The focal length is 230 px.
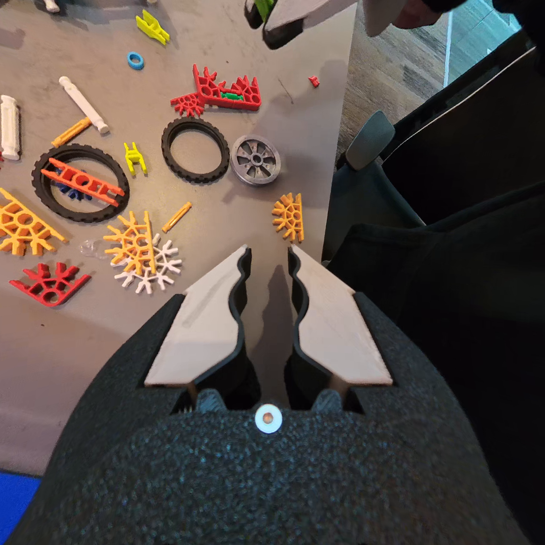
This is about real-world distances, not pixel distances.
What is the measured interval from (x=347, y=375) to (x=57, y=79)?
0.220m

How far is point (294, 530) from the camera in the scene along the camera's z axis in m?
0.037

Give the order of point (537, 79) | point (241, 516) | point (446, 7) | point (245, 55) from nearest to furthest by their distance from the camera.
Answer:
point (241, 516) → point (446, 7) → point (245, 55) → point (537, 79)

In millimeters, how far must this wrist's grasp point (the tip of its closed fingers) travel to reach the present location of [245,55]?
162

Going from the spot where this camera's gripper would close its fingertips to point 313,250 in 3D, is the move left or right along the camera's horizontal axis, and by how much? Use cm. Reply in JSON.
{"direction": "right", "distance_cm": 3.4}

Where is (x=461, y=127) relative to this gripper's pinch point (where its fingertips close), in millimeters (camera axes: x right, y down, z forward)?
(511, -375, 465)

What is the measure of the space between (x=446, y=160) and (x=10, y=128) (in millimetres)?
889

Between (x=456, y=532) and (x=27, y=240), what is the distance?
19.4cm

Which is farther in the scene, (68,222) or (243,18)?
(243,18)

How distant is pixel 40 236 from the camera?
123 millimetres

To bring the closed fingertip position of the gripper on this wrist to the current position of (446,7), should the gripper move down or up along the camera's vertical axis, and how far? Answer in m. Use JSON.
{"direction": "up", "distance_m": 0.104}

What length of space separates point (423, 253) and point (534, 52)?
72.7 centimetres

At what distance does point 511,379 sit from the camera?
0.122 m

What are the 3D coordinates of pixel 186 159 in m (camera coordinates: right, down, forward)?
(-0.060, -0.079, 0.159)

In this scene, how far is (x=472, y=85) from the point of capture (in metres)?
0.604

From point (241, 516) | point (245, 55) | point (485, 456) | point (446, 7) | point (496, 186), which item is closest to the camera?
point (241, 516)

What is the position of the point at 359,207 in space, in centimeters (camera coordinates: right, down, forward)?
(30.1, -22.4, 79.2)

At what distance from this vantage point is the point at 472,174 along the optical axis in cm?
66.3

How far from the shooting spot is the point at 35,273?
0.121 metres

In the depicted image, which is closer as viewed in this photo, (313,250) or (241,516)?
(241,516)

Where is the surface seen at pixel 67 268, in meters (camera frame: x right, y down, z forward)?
(-0.116, -0.002, 0.130)

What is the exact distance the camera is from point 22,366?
0.119m

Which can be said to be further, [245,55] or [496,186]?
[496,186]

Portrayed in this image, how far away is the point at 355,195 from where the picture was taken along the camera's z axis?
0.793 m

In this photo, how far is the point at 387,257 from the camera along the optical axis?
0.679 feet

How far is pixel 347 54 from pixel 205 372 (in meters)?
0.300

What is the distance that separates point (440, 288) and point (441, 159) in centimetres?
72.8
